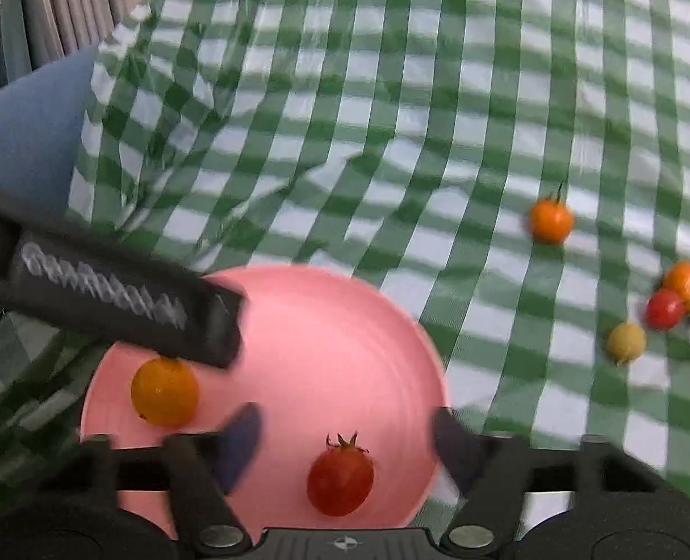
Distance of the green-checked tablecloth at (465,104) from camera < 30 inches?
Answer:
Yes.
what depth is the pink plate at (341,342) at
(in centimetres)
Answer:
25.1 centimetres.
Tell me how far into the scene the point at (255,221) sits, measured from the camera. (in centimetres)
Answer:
34.4 centimetres.
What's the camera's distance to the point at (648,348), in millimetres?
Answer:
243 millimetres.
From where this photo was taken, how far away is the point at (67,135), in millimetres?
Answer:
278 millimetres.
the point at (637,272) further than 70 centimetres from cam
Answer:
No.
